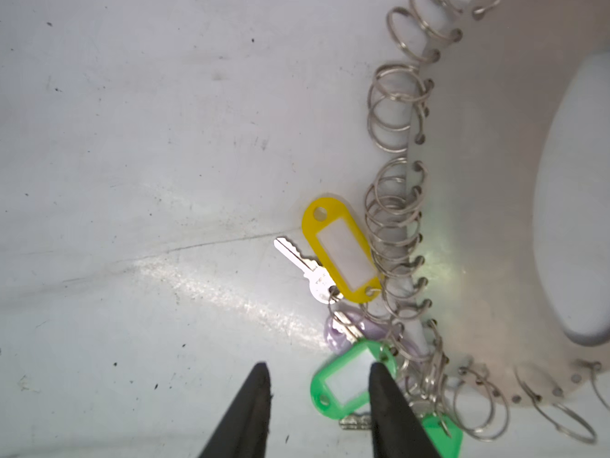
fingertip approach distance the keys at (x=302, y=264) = 5.6 centimetres.
